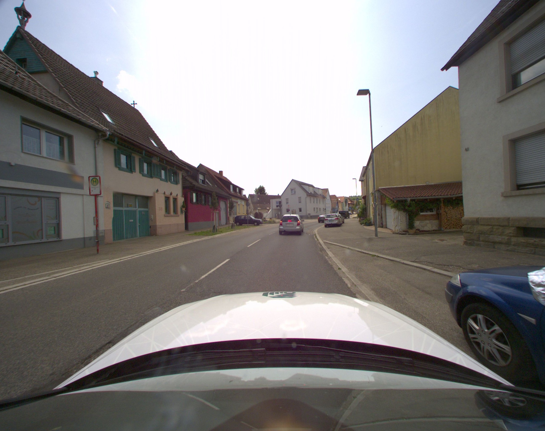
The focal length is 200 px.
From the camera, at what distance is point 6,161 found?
23.8 feet

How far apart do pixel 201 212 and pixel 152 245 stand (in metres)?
13.3

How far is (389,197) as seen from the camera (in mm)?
13657

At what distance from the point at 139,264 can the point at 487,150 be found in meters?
12.0

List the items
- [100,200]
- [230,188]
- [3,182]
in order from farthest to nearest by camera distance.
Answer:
1. [230,188]
2. [100,200]
3. [3,182]

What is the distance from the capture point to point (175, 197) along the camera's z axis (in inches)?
716

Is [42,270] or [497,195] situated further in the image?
[497,195]

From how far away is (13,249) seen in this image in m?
7.40

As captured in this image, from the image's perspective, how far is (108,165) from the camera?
458 inches

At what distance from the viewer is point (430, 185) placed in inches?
612

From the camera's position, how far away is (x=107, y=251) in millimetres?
8886

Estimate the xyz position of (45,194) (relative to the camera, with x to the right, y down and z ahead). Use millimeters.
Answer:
(-9568, -802, 8466)

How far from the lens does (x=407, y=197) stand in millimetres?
12060

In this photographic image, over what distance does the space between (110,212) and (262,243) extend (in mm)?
8792

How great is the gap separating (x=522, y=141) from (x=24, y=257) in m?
17.2

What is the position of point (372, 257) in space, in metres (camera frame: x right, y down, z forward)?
(3.27, 1.43, 6.92)

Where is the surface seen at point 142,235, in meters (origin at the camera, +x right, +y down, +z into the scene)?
(-9.52, 1.50, 14.45)

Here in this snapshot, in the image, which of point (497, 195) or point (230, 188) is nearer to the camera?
point (497, 195)

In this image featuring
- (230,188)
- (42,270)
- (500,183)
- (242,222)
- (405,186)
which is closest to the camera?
(42,270)

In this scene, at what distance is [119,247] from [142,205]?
5.74 m

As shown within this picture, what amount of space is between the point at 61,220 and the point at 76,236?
965 millimetres

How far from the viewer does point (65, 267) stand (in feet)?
20.3

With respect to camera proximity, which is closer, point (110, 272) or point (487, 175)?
point (110, 272)
